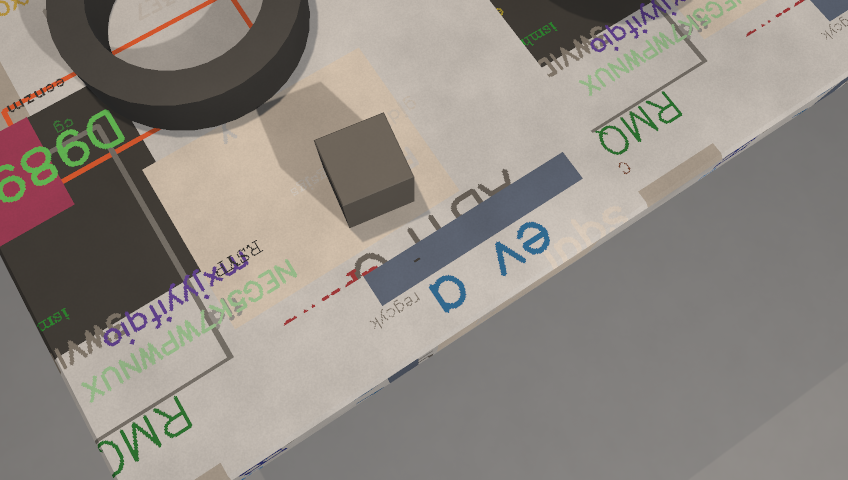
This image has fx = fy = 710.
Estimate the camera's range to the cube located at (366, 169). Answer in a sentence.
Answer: The depth of the cube located at (366, 169) is 27.2 cm.
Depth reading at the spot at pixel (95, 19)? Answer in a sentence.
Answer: The picture puts the spot at pixel (95, 19) at a depth of 30.7 cm.
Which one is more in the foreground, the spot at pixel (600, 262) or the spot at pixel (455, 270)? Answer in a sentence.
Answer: Between the spot at pixel (455, 270) and the spot at pixel (600, 262), the nearer to the camera turns out to be the spot at pixel (455, 270).
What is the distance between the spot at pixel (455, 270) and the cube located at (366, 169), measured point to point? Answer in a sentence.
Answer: Between the spot at pixel (455, 270) and the cube located at (366, 169), the distance is 5.7 cm.
